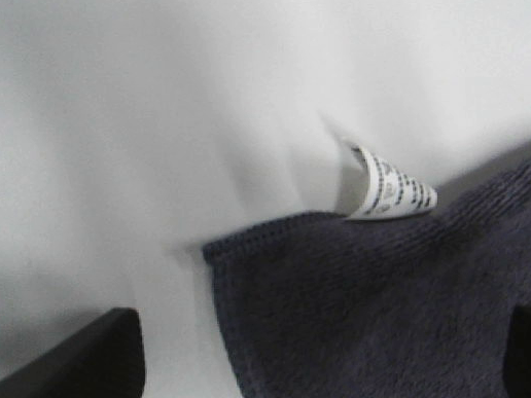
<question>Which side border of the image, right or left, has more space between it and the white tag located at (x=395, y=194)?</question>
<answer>Left</answer>
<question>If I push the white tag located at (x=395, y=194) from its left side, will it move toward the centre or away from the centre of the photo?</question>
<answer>Away from the centre</answer>
